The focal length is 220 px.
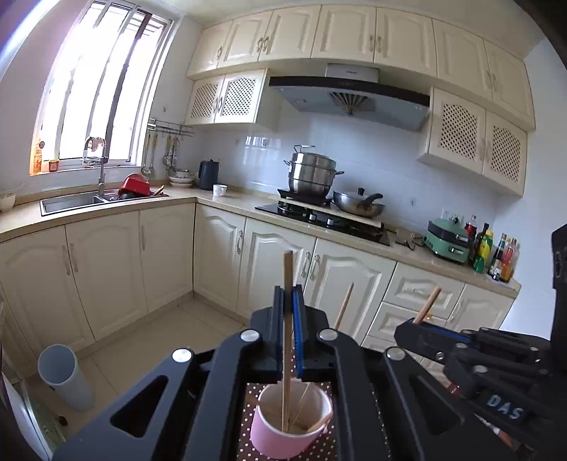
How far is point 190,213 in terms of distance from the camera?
1.298m

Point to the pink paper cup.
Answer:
(284, 436)

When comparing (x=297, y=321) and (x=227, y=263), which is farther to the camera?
(x=227, y=263)

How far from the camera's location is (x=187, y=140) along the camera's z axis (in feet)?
5.486

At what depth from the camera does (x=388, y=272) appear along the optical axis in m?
0.929

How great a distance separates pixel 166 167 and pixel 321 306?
5.217ft

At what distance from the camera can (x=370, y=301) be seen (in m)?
0.992

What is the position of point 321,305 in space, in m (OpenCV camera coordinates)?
(0.193, 0.354, 1.108)

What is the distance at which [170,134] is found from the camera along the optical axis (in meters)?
1.488

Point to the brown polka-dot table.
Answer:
(319, 450)

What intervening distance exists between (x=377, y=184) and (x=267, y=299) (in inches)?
41.21

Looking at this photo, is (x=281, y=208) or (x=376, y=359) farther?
(x=281, y=208)

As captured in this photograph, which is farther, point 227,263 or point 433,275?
point 227,263

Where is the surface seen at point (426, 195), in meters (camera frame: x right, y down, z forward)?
(0.963, -0.291, 1.248)

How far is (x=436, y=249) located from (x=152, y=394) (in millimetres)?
1241

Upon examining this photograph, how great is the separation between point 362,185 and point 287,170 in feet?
1.910

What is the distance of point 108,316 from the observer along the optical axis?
841 mm

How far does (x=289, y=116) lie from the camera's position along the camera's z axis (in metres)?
1.521

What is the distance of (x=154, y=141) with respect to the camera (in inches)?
54.24
